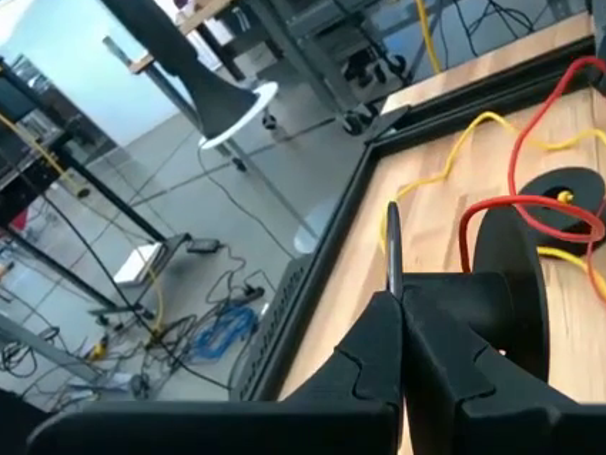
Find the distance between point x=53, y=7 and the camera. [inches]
196.7 in

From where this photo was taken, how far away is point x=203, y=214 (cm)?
328.0 cm

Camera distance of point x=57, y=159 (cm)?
240.7 cm

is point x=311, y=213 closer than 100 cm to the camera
No

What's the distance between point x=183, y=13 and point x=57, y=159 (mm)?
1034 mm

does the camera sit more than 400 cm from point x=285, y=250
No

